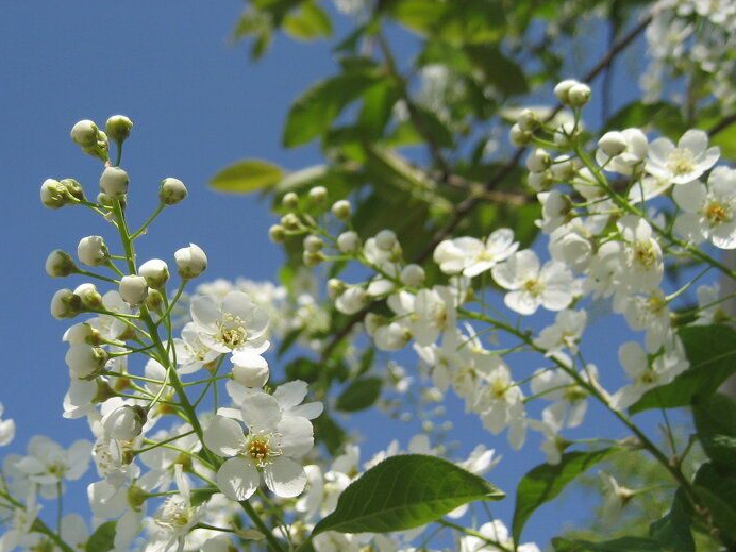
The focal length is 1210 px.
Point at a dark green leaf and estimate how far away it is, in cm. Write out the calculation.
Position in the image: (404, 496)
Opposite edges: (315, 525), (484, 480)
Span in pixels = sqrt((484 - 315)^2 + (525 - 480)^2) = 175 px
True span: about 2.8 cm
Distance from the camera = focal length * true span / span in pixels = 1210 * 2.8 / 175 = 19.4 cm
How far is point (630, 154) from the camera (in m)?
0.229
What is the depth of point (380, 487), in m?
0.196
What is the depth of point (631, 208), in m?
0.226
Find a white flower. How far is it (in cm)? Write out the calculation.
Position in the image: (260, 449)
Opposite edges: (208, 447), (310, 448)
Span in pixels = sqrt((310 - 208)^2 + (448 - 447)^2) = 102 px
True span: about 1.6 cm
Distance from the camera = focal length * true span / span in pixels = 1210 * 1.6 / 102 = 19.0 cm
